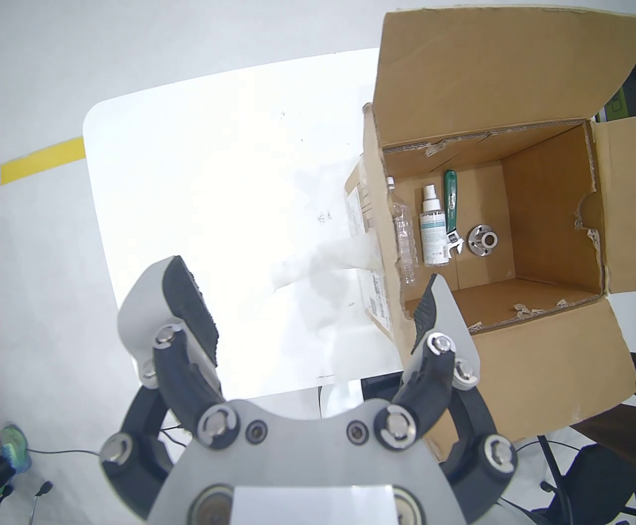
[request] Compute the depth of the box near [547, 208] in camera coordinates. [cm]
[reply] 32.0 cm
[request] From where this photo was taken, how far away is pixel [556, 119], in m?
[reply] 0.239 m
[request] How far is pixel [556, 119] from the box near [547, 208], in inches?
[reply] 5.2 in
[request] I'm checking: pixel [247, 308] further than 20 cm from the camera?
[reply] yes
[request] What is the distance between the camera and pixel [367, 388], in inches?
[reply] 30.7 in
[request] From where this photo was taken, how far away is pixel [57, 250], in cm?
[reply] 100.9 cm
